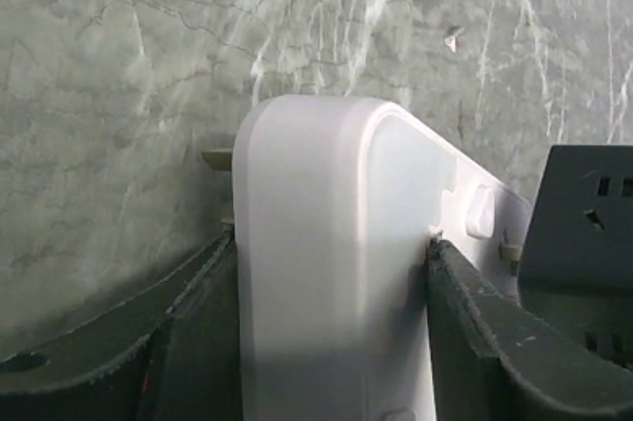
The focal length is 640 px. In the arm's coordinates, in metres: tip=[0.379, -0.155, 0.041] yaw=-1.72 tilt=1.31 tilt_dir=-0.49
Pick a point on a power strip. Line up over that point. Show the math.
Power strip: pixel (346, 186)
Going straight down, the gripper lands at: (339, 249)
Offset right in the picture ≈ -0.024 m
Offset up in the picture ≈ 0.007 m
Picture right, in the arm's axes = (cos(yaw), sin(yaw)) = (cos(-1.72), sin(-1.72)) = (-0.149, -0.989)
Picture up, in the arm's axes = (-sin(yaw), cos(yaw)) = (0.989, -0.149)
Move = offset right × picture right + offset up × picture up = -0.024 × (-0.149, -0.989) + 0.007 × (0.989, -0.149) = (0.010, 0.023) m
New position = tip + move = (0.379, -0.155) + (0.010, 0.023) = (0.389, -0.132) m
Distance to move = √(0.010² + 0.023²) = 0.025 m
Lined up to begin with (within 0.02 m)? 0.025 ≥ 0.02, so no
